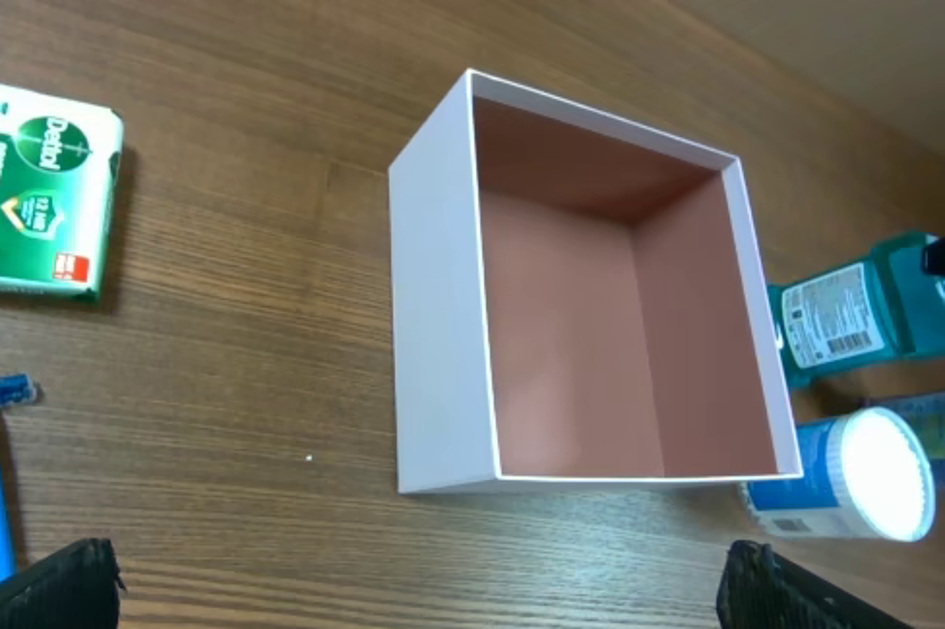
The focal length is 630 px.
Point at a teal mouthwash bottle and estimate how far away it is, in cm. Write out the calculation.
Pixel: (870, 312)
Opposite edges: (863, 258), (886, 360)
Size in pixels = √((886 − 863)² + (360 − 258)²) = 105 px
True size ≈ 6.6 cm
Depth = focal length × true size / size in pixels = 630 × 6.6 / 105 = 39.6 cm
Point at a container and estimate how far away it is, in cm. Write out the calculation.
Pixel: (860, 494)
Opposite edges: (836, 536), (840, 416)
Size in pixels = √((840 − 836)² + (536 − 416)²) = 120 px
True size ≈ 7.3 cm
Depth = focal length × true size / size in pixels = 630 × 7.3 / 120 = 38.3 cm
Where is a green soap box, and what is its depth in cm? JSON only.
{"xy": [26, 229], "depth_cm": 25.0}
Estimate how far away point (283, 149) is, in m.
0.34
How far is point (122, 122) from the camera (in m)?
0.28
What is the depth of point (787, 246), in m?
0.54
